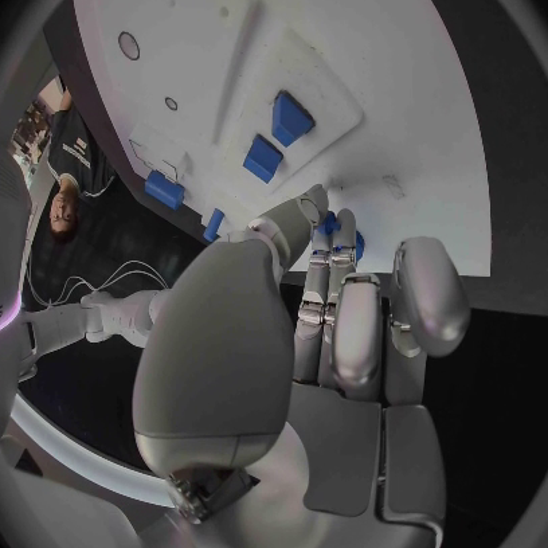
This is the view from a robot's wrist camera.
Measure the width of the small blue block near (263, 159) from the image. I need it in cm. 2.0 cm
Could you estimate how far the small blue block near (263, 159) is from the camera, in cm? 11.0 cm
